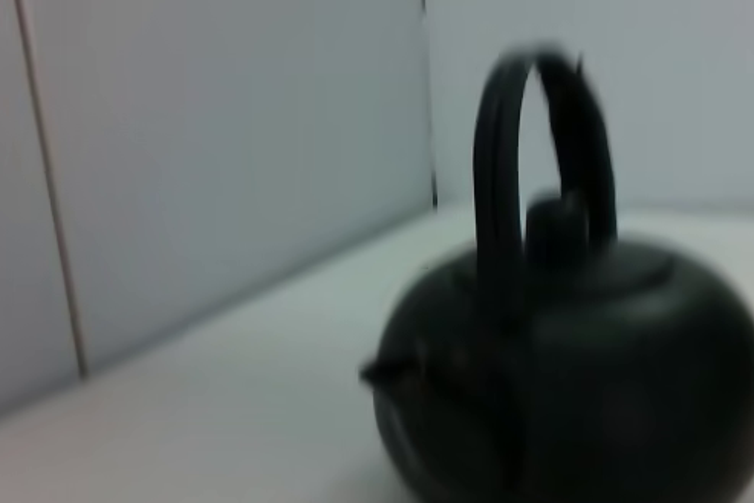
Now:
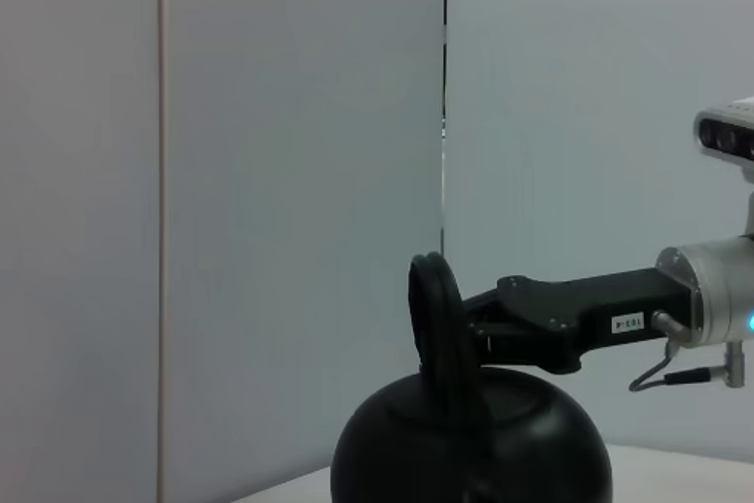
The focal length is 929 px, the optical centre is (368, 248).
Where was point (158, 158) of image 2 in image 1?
out of view
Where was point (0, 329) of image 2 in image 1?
out of view
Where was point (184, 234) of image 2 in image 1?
out of view
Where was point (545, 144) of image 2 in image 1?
out of view
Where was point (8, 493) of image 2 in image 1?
out of view
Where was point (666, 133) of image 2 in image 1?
out of view
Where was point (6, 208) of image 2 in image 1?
out of view
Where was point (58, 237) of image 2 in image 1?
out of view
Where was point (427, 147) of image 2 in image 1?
out of view
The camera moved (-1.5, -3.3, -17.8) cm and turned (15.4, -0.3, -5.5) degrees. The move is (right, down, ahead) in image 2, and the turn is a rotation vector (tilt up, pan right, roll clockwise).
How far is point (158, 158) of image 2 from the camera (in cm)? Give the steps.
In image 1: out of view, so can't triangulate
Estimated depth ≈ 63.1 cm
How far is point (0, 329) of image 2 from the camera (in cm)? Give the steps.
In image 1: out of view, so can't triangulate
Estimated depth ≈ 53.5 cm
